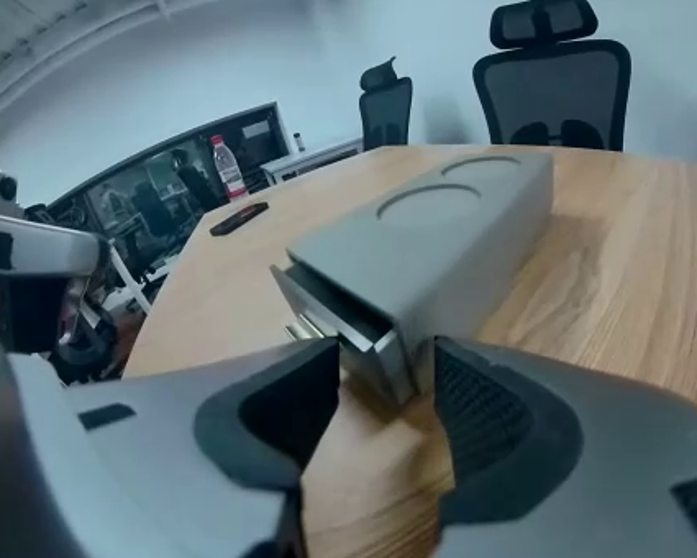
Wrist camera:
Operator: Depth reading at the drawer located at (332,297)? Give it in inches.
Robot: 5.2 in
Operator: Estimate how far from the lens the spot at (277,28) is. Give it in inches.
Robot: 69.3 in
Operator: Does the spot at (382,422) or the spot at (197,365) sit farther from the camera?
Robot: the spot at (197,365)
